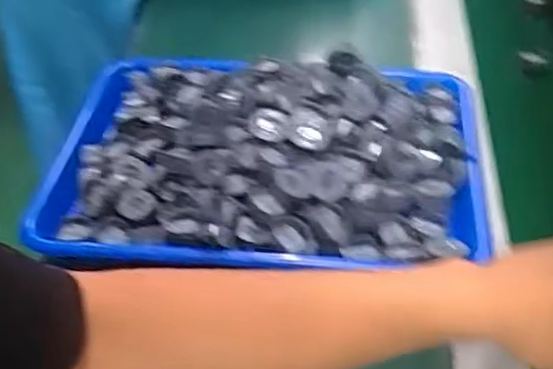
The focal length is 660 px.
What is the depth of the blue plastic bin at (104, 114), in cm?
52.3
